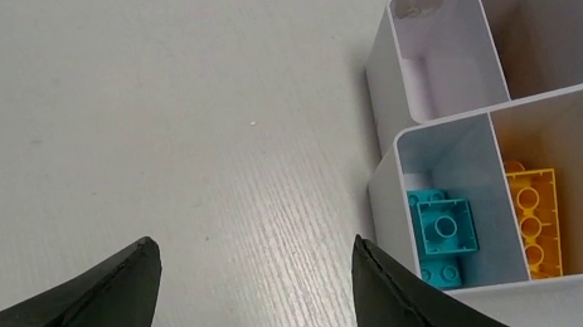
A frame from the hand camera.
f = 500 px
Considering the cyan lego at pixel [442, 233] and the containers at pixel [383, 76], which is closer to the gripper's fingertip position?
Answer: the cyan lego
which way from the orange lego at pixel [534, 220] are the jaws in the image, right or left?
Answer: left
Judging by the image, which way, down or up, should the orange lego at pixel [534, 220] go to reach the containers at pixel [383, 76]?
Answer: up
